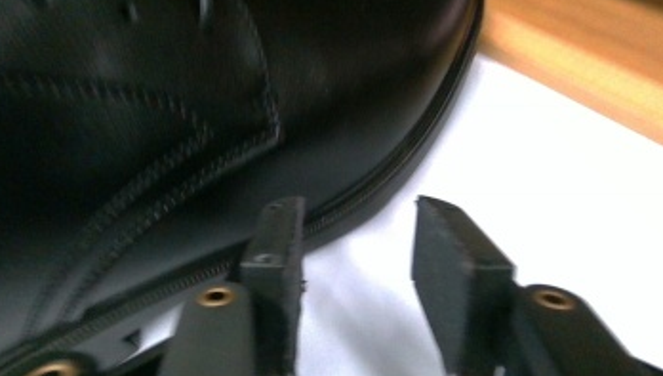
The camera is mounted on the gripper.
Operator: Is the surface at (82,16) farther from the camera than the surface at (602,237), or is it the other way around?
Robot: the surface at (602,237)
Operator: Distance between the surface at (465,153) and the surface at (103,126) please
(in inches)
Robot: 5.2 inches
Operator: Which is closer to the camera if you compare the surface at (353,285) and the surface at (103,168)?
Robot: the surface at (103,168)
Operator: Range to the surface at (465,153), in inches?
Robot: 6.7 inches
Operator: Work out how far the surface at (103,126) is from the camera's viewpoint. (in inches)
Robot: 3.5 inches
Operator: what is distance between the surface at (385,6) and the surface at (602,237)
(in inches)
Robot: 4.4 inches
